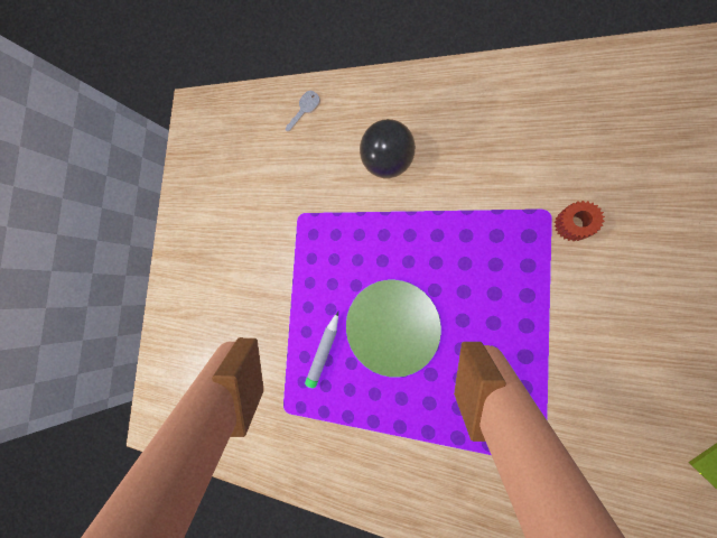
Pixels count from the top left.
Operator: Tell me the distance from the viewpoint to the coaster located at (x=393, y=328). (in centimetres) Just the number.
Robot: 33
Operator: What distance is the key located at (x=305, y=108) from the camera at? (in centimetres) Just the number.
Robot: 38
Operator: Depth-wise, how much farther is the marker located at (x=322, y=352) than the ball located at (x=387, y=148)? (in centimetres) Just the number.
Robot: 5
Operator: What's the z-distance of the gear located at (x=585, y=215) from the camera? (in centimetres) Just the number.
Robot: 28
